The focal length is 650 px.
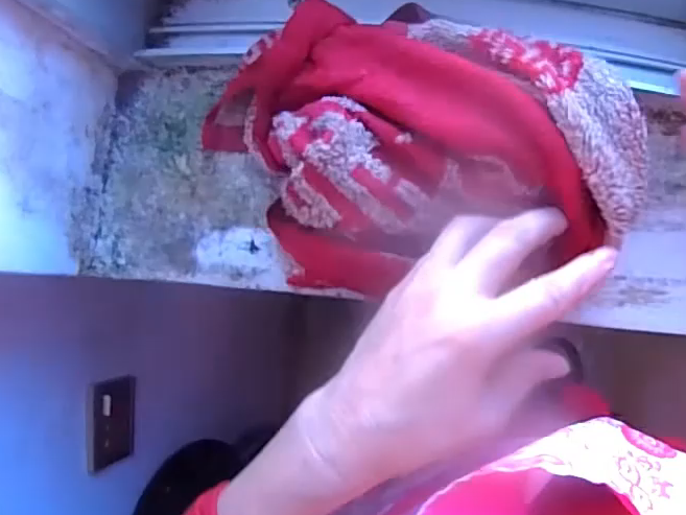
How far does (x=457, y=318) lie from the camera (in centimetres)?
25.8

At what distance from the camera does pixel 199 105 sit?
1.301 ft

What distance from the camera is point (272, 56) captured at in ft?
1.106

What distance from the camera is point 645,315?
0.339 metres

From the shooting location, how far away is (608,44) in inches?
13.45

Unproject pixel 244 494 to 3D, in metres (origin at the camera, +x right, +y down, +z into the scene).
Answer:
(-0.051, 0.112, 0.295)

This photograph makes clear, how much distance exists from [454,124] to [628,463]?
0.173m

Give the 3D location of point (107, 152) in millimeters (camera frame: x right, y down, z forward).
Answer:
(-158, -71, 403)

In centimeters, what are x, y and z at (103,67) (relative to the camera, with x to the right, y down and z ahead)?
(-15.8, -12.2, 38.3)

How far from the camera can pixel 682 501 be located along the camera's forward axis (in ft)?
0.743

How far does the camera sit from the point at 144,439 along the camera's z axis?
683mm

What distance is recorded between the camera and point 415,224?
1.065ft

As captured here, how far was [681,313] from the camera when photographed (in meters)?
0.336
